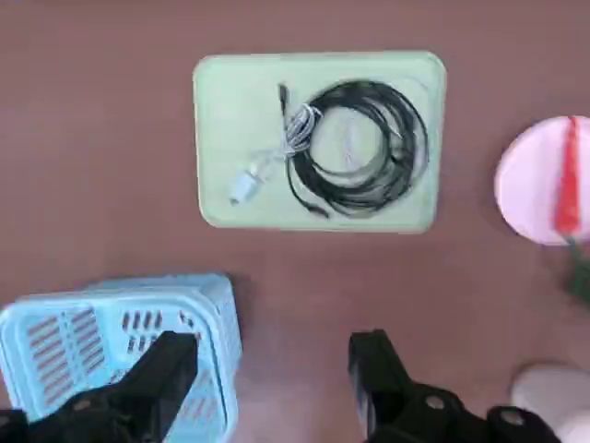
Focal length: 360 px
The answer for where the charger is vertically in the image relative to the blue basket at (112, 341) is up.
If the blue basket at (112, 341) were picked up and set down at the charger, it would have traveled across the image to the right.
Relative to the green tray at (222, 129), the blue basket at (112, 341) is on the left in the image.
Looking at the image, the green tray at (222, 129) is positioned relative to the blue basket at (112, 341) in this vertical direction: up.
